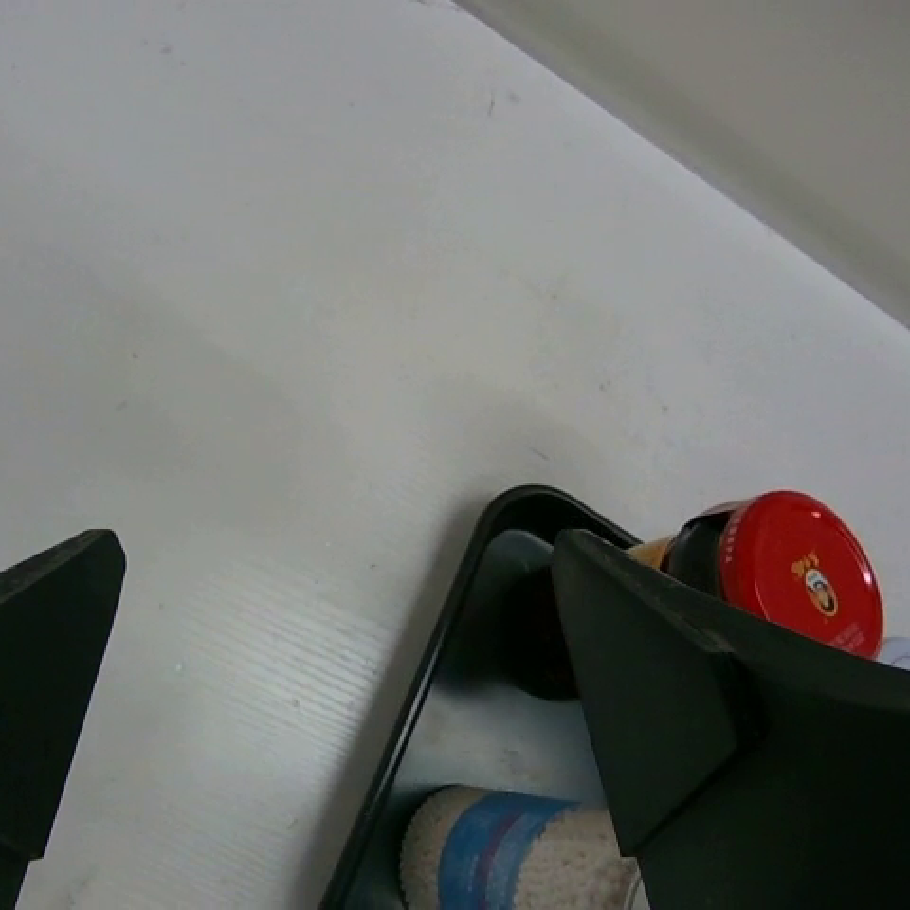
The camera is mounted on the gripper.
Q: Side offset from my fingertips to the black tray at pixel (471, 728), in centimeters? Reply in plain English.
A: Centering the tool tip on the black tray at pixel (471, 728) calls for a sideways translation of 5.5 cm to the right.
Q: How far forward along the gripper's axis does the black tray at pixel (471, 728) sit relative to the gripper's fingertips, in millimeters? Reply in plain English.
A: The black tray at pixel (471, 728) lies ahead of the gripper tips, along the gripper axis, by 36 mm.
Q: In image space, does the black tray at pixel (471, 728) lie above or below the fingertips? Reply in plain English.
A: The black tray at pixel (471, 728) appears below the fingertips in the photo.
